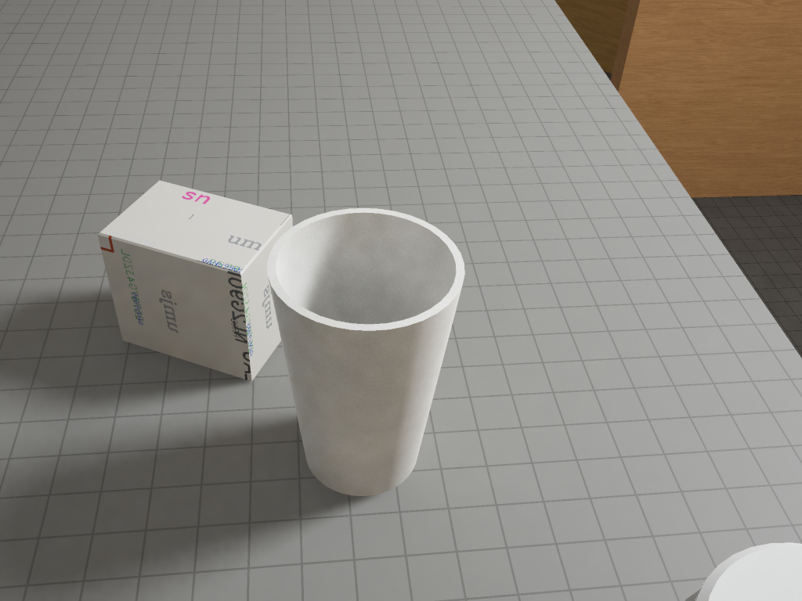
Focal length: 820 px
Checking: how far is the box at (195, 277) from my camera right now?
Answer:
The camera sees the box at (195, 277) at a depth of 0.346 m.
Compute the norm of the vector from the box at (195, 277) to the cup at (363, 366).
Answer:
The distance separating the box at (195, 277) and the cup at (363, 366) is roughly 0.110 m.
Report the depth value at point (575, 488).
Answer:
The camera sees point (575, 488) at a depth of 0.340 m.
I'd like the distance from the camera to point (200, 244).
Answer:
From the lens, point (200, 244) is about 0.349 m away.
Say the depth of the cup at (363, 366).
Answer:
The camera sees the cup at (363, 366) at a depth of 0.271 m.
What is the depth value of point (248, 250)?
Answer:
From the viewpoint of this photo, point (248, 250) is 0.347 m away.
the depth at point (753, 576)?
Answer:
The camera's distance to point (753, 576) comes out to 0.177 m.
